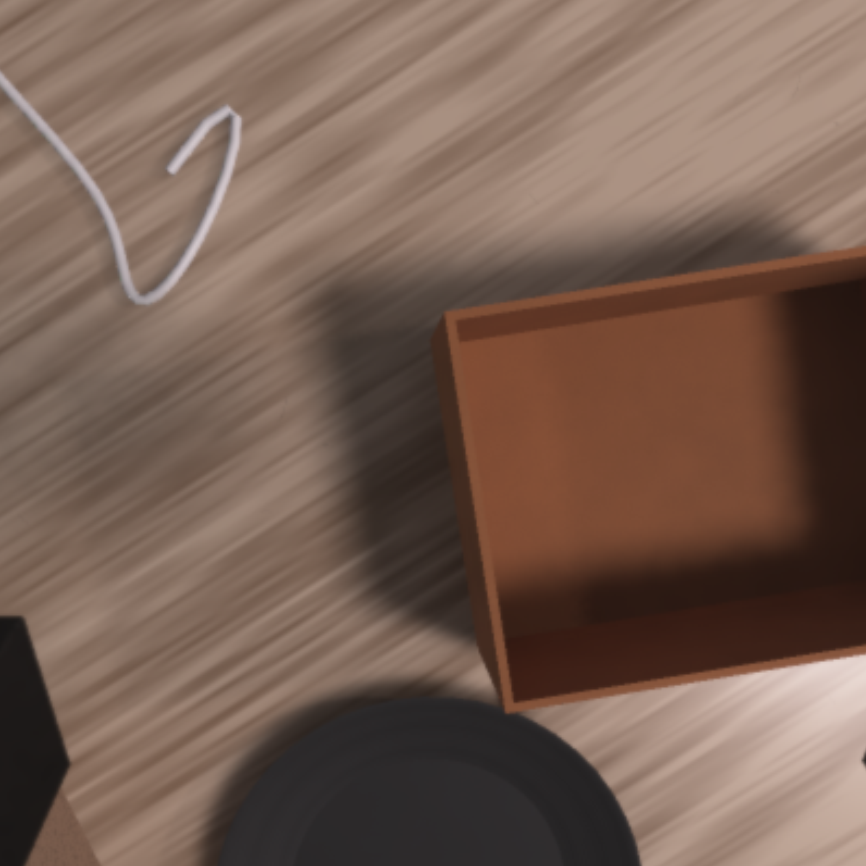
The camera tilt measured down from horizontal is 86 deg.
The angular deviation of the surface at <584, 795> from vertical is 70 deg.
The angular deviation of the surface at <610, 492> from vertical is 90 deg.
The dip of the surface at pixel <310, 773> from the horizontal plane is 19 deg.
